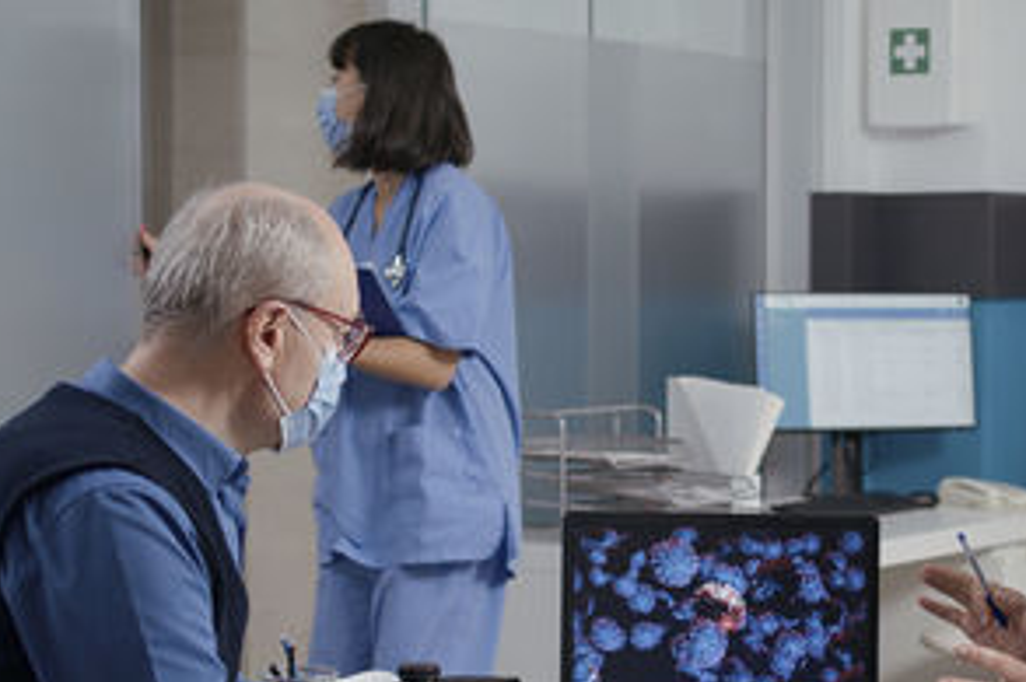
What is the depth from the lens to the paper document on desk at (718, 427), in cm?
426.6
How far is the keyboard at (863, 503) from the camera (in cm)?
476.6
